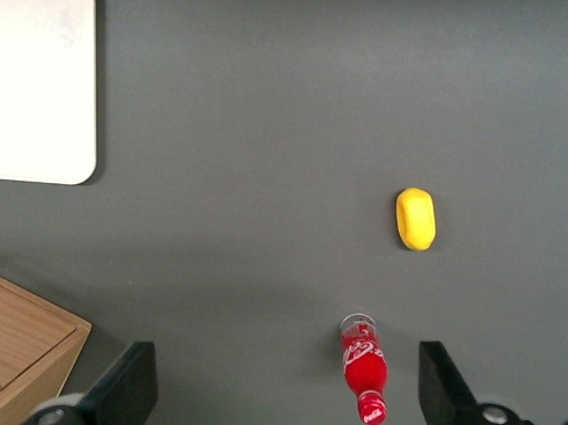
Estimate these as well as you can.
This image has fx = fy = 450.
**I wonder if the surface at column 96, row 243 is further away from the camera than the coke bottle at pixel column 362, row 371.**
yes

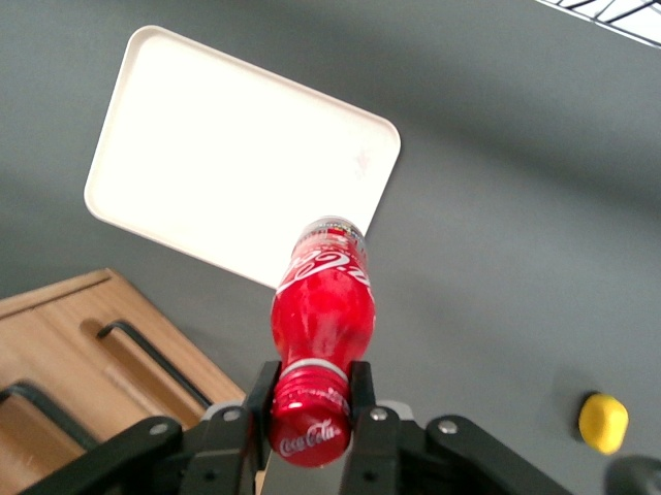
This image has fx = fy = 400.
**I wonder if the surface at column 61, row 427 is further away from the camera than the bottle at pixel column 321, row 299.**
yes

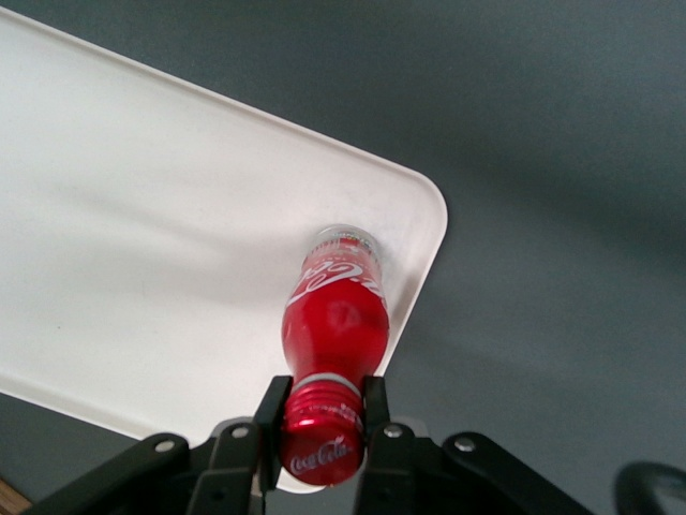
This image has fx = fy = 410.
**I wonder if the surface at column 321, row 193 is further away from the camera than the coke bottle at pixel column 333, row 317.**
yes

